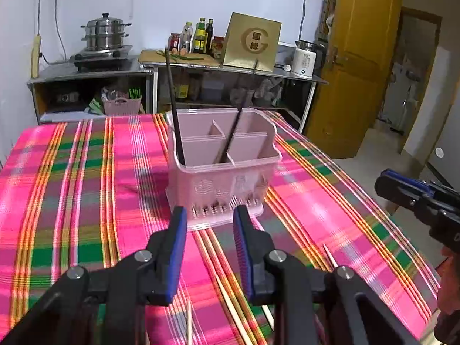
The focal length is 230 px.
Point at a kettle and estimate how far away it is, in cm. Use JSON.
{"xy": [305, 60], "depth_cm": 122.4}
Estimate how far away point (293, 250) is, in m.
0.29
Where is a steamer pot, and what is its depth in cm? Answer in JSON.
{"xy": [105, 31], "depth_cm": 103.5}
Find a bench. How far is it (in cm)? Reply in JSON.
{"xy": [63, 214], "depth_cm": 29.2}
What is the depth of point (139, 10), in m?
1.26
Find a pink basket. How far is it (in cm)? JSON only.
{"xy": [223, 181], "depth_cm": 28.5}
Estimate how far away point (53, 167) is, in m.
0.38
